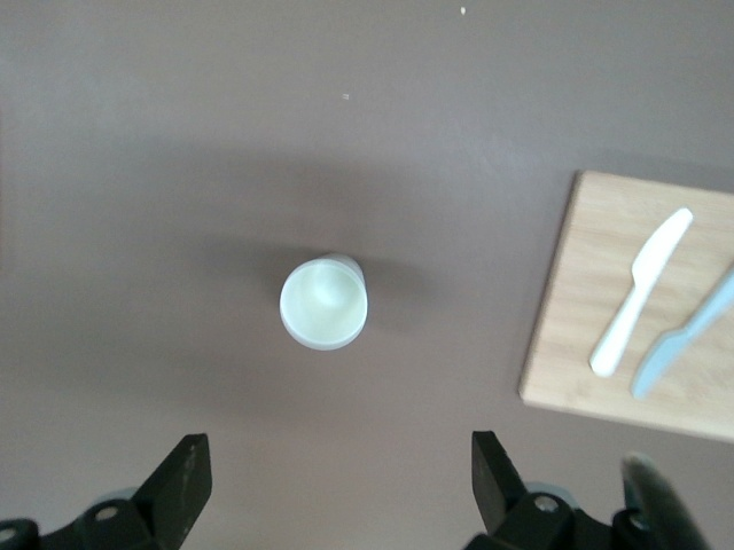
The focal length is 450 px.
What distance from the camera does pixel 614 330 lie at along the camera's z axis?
1.434 feet

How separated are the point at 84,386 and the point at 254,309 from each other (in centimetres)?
22.9

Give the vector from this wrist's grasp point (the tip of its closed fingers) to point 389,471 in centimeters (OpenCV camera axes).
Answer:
(3.3, 16.2, 33.8)

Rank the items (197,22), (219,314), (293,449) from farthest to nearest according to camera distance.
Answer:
(293,449), (219,314), (197,22)

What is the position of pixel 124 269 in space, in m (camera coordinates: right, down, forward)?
(-0.261, -0.007, 0.470)

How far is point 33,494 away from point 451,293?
0.57 metres

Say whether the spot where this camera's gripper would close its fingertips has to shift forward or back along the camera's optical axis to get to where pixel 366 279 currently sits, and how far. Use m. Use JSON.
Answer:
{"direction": "forward", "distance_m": 0.289}

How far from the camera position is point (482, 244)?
1.430ft

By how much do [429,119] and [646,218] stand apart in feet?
0.73

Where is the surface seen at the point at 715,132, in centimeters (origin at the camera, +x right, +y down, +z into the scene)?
(31.2, -13.1, 39.8)

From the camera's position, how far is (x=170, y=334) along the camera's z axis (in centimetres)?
48.3

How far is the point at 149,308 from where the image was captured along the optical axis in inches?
18.82

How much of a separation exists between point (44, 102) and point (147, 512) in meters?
0.48

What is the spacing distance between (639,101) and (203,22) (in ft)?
1.33

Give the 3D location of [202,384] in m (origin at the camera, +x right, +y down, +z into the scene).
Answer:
(-0.187, 0.120, 0.494)

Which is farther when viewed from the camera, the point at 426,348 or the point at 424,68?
the point at 426,348

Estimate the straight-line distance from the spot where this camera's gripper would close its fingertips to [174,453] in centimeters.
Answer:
5.7

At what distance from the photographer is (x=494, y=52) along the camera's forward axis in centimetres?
39.6

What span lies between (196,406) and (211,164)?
0.27 m

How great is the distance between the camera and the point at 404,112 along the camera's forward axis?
413mm

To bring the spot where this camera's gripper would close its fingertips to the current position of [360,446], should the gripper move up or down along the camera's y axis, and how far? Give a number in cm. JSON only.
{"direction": "down", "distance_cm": 13.1}

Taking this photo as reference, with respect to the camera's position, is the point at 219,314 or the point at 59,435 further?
the point at 59,435

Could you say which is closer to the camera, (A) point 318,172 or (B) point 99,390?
(A) point 318,172

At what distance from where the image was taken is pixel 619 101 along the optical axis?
0.40 meters

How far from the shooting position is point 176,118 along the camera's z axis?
1.409 feet

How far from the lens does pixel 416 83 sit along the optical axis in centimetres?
40.6

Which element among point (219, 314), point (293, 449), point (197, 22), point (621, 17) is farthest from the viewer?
point (293, 449)
